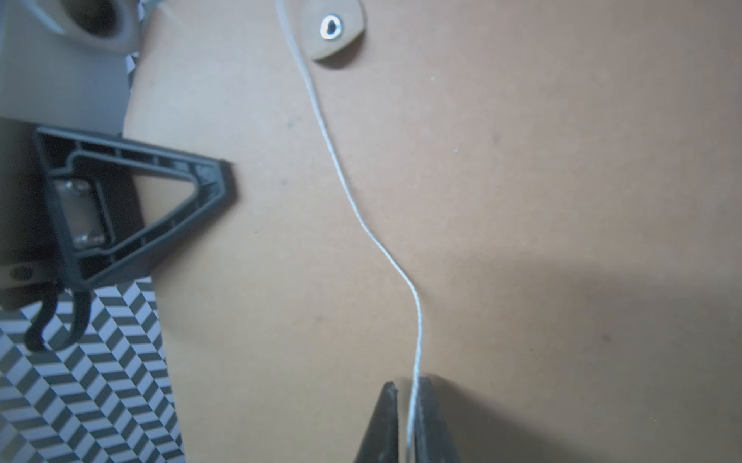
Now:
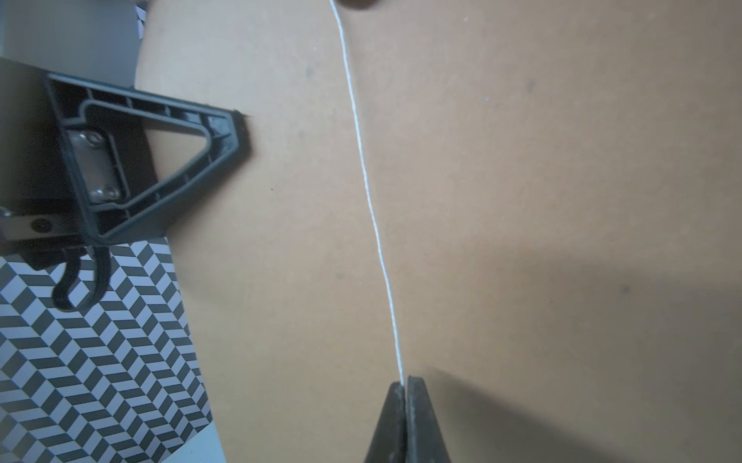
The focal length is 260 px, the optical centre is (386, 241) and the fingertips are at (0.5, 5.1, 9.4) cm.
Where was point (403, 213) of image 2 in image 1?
[381, 256]
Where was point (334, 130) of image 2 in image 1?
[314, 178]
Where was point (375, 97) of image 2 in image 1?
[351, 148]
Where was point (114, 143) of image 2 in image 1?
[101, 190]
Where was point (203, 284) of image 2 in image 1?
[185, 324]
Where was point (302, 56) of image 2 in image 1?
[283, 110]
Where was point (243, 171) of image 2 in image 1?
[229, 215]
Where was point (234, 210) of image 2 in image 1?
[218, 253]
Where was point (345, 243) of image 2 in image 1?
[324, 285]
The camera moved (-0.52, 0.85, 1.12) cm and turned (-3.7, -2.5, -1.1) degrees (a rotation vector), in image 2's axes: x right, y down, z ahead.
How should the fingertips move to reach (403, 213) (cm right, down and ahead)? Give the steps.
Same point in image 1: (381, 256)
Lens distortion: small
Corrected for the turn = (381, 256) rotated by (3.7, 2.5, 1.1) degrees = (392, 239)
Disparity in y = 239 - 213 = 26 px
Pixels from centre = 239 - 241 = -2 px
Depth = (focal length · move down - pixels from centre · move ahead) / disparity = (260 · 0.85 - (-2) · 1.12) / 26 = (221 - (-2.24)) / 26 = 223.24 / 26 = 8.6 cm
Right of the camera = (x - centre x) · depth / focal length = (403 - 386) · 8.6 / 260 = 0.6 cm
Down from the camera = (y - centre y) · depth / focal length = (213 - 241) · 8.6 / 260 = -0.9 cm
Offset = (right, down, depth) - fingertips = (0.6, -0.9, 8.6) - (0.5, 5.1, 9.4) = (0.1, -6.0, -0.8) cm
Between the fingers? no
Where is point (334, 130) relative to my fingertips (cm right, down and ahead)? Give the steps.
Same point in image 1: (314, 178)
Lens distortion: small, but non-square pixels can throw off triangulation
Estimated depth ≈ 9.5 cm
Right of the camera ≈ -1.9 cm
Down from the camera ≈ -3.8 cm
Offset = (right, down, depth) - fingertips = (-1.9, -3.8, 9.5) - (0.5, 5.1, 9.4) = (-2.4, -8.9, 0.1) cm
Between the fingers? no
